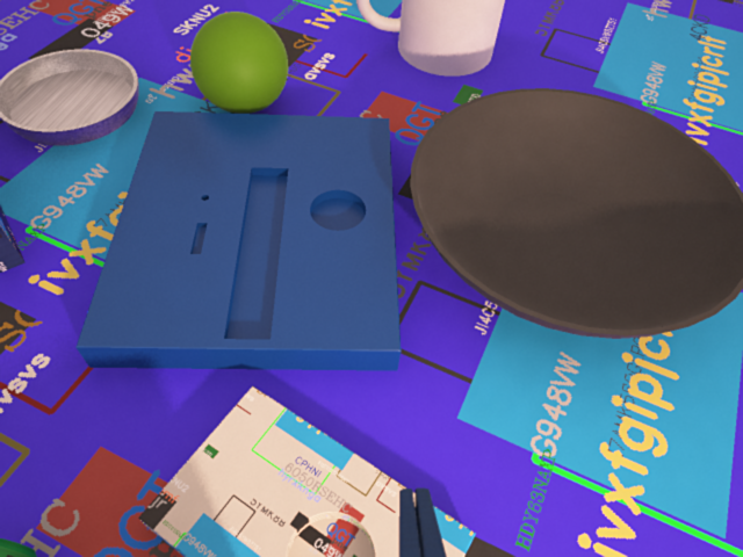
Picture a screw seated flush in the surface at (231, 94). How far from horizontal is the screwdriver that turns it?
3 deg
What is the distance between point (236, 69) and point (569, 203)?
9.2 inches
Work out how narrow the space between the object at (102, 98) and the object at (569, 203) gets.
8.2 inches
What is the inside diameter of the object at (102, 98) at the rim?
3.6 inches
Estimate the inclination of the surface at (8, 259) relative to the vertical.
0 deg
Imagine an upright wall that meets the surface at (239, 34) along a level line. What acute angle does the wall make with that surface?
66 deg
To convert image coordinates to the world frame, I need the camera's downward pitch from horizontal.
53 deg
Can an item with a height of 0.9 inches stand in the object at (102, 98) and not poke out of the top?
Nope
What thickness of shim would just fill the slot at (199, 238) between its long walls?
0.2 inches
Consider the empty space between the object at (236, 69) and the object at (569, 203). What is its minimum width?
4.5 inches
